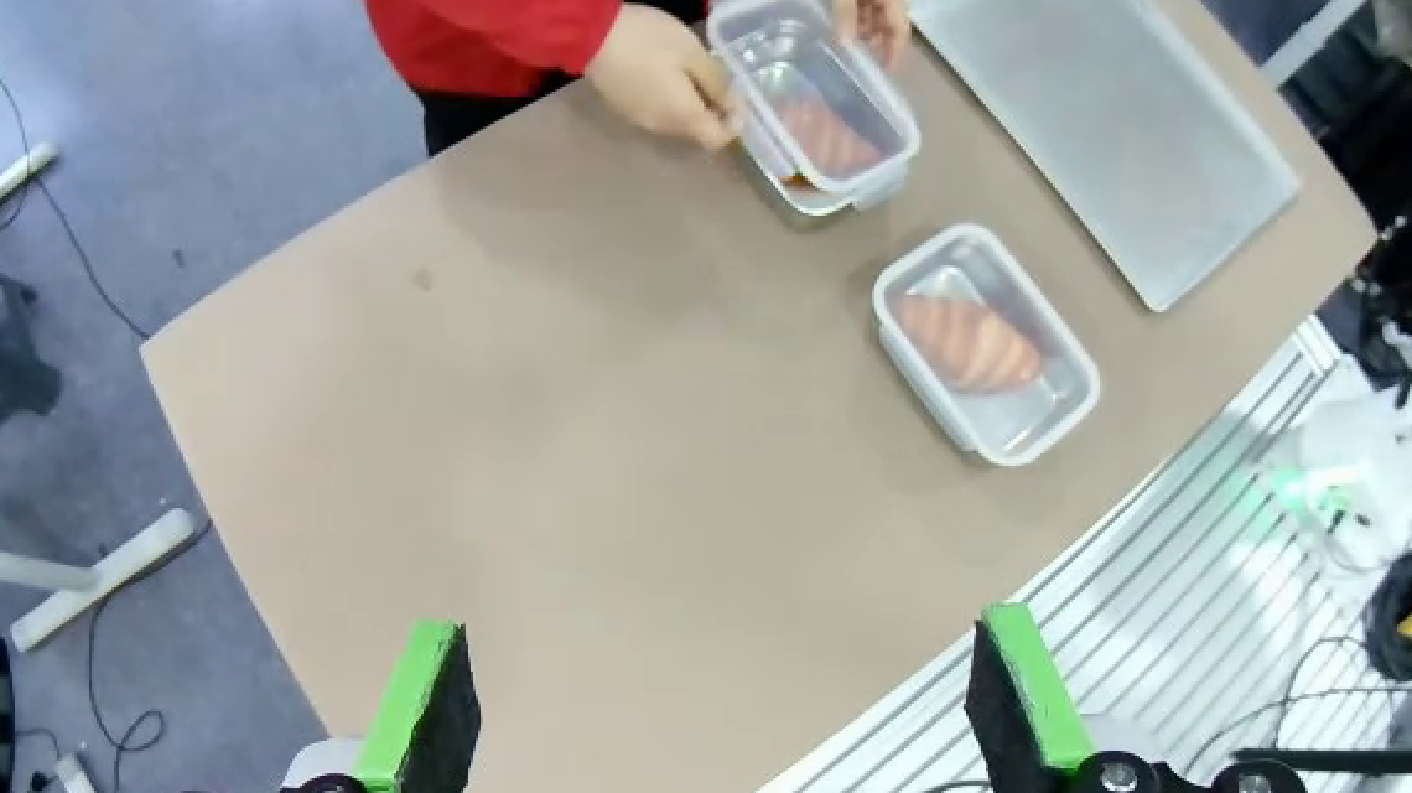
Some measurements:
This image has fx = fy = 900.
Q: Sorting the image centre and the croissant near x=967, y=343 by x descending, which comes first, the object or the centre?
A: the object
Q: Which would be more likely to stick out past the edges of a small coaster if placed on it, the container near x=1011, y=424 or the croissant?
A: the container
Q: If I'm setting the container near x=1011, y=424 down, will it need more room than the croissant?
A: yes
Q: If the image were rotated 180 degrees, which side would the croissant be on, right or left?
A: left
